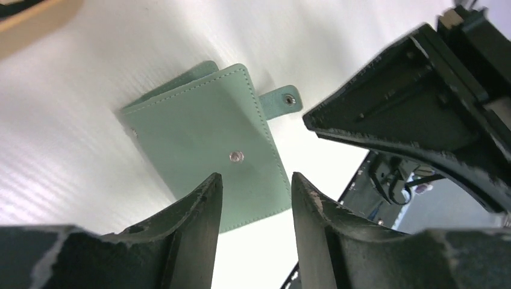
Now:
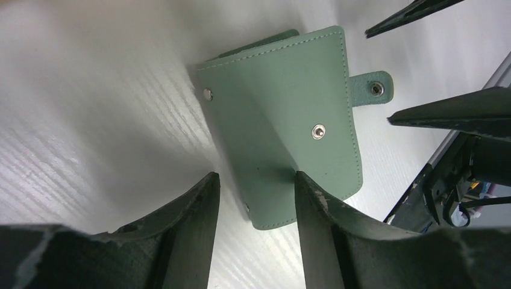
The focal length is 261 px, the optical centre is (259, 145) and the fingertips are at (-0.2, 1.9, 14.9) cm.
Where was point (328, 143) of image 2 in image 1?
[247, 165]
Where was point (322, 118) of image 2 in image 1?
[237, 145]
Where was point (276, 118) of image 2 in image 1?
[198, 148]
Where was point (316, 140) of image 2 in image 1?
[235, 164]
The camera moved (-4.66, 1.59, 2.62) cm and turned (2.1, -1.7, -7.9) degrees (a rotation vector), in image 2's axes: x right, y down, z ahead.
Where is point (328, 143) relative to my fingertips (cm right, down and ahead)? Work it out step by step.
Same point in image 1: (247, 165)
Lens distortion: small
Without the rotation = (247, 165) rotated by (-2.1, 1.7, 7.9) degrees = (251, 173)
Shift in x = 251 - 328 = -77 px
Pixels from centre = 251 - 259 = -8 px
Depth = (focal length × move right - pixels from centre × move ahead) / shift = (261 × (-4.66) - (-8) × 2.62) / (-77) = (-1216.26 - (-20.96)) / (-77) = -1195.3 / (-77) = 15.5 cm
Right of the camera = (x - centre x) × depth / focal length = (328 - 259) × 15.5 / 261 = 4.1 cm
Down from the camera = (y - centre y) × depth / focal length = (143 - 145) × 15.5 / 261 = -0.1 cm
From the fingertips = (right, down, depth) - fingertips = (4.1, -0.1, 15.5) - (-0.2, 1.9, 14.9) = (4.3, -2.0, 0.6) cm
Between the fingers? no
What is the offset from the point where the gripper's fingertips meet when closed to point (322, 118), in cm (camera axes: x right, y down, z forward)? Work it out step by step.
Same point in image 1: (237, 145)
Lens distortion: small
Without the rotation = (237, 145) rotated by (-2.1, 1.7, 7.9) degrees = (244, 152)
Shift in x = 244 - 322 = -78 px
Pixels from centre = 244 - 259 = -15 px
Depth = (focal length × move right - pixels from centre × move ahead) / shift = (261 × (-4.66) - (-15) × 2.62) / (-78) = (-1216.26 - (-39.3)) / (-78) = -1176.96 / (-78) = 15.1 cm
Right of the camera = (x - centre x) × depth / focal length = (322 - 259) × 15.1 / 261 = 3.6 cm
Down from the camera = (y - centre y) × depth / focal length = (118 - 145) × 15.1 / 261 = -1.6 cm
From the fingertips = (right, down, depth) - fingertips = (3.6, -1.6, 15.1) - (-0.2, 1.9, 14.9) = (3.8, -3.5, 0.2) cm
Between the fingers? no
